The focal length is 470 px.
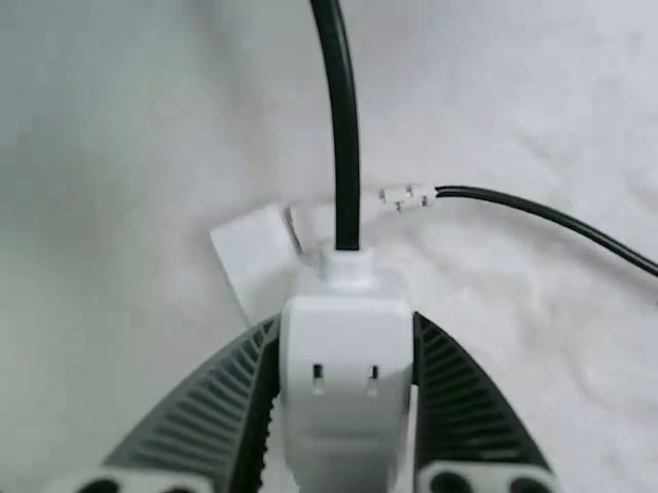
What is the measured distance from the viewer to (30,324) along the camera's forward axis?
166mm

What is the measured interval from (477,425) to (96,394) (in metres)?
0.141

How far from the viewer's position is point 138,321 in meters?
0.163

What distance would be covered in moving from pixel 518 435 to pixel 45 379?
162 mm

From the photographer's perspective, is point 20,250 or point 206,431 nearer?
point 206,431

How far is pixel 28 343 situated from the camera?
168 mm

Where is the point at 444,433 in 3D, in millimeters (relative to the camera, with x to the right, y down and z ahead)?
(23, 35, 86)

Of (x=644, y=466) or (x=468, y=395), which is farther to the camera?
(x=644, y=466)

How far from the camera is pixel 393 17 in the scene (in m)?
0.140

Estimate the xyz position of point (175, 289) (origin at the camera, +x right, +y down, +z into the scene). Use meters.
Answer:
(-0.049, 0.016, 0.159)

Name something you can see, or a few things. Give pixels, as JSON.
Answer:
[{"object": "black cable", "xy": [339, 114]}, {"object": "white plug", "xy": [344, 344]}, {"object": "white block", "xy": [252, 258]}, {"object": "small white connector", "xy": [403, 196]}]

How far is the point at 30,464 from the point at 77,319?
0.223 ft

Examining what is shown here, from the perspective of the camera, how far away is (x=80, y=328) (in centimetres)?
16.5

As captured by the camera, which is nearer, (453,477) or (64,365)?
(453,477)

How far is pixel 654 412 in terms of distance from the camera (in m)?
0.151

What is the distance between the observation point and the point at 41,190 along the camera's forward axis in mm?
155

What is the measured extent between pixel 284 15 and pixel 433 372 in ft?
0.349

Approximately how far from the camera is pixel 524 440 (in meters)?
0.084
